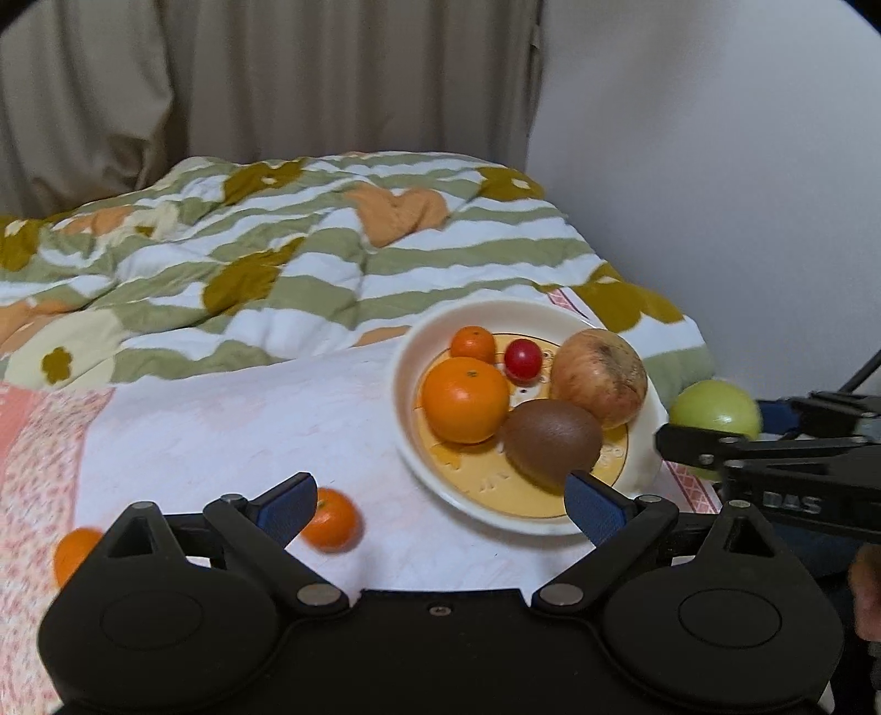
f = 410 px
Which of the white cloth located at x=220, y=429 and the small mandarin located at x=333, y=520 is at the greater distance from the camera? white cloth
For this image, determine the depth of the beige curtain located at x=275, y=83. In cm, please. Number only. 91.3
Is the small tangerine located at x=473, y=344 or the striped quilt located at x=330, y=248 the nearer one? small tangerine
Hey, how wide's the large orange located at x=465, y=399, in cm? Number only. 5.7
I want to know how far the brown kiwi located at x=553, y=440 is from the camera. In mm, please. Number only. 237
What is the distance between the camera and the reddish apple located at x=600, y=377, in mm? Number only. 247
